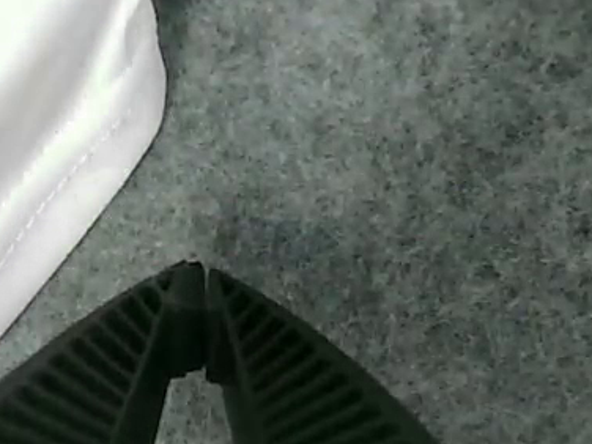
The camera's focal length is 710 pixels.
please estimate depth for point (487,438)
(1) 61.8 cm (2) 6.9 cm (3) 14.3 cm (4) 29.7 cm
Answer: 3
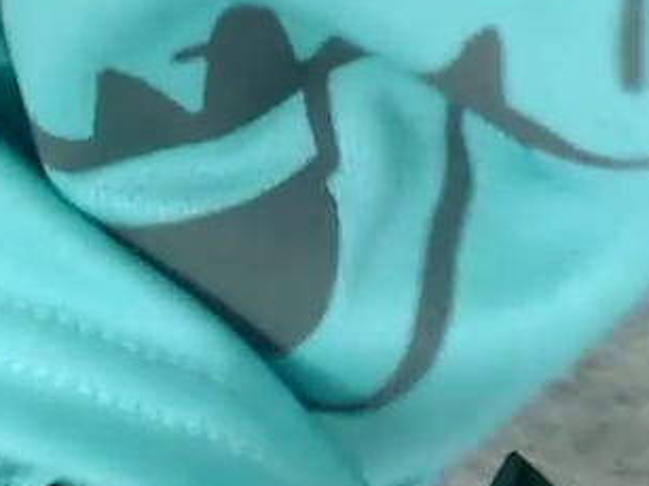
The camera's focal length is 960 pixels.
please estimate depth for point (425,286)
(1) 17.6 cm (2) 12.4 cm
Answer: 2
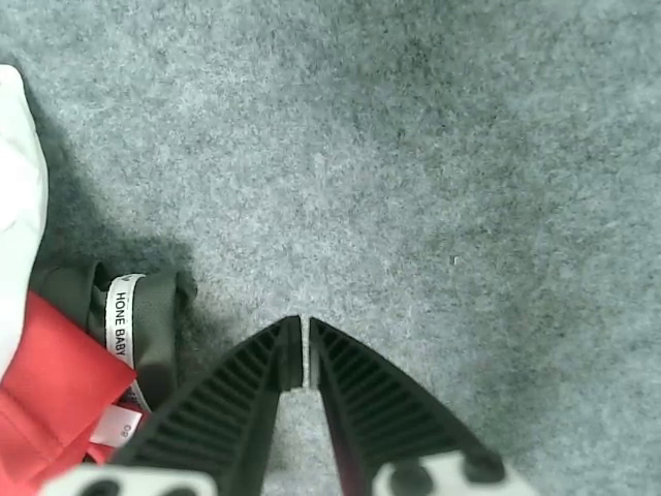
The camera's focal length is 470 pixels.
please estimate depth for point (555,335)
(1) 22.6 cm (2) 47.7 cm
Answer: 1
